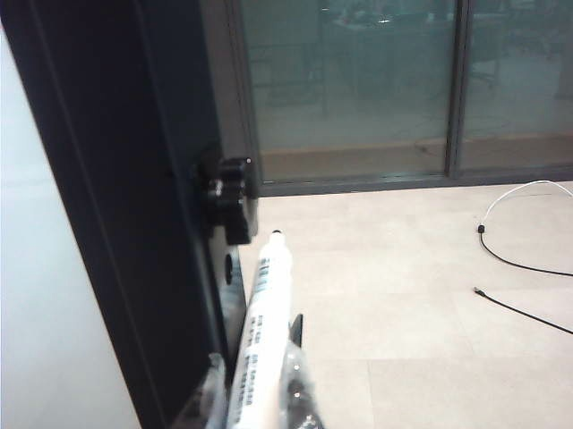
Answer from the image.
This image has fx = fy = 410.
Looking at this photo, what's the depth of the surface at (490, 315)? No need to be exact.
1.31 m
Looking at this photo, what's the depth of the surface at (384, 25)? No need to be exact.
1.82 m
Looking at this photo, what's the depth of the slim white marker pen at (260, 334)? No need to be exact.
0.12 m
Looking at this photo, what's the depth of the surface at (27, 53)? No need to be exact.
0.08 m
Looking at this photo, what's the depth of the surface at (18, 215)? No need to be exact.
0.11 m
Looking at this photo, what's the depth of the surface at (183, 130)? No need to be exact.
0.09 m
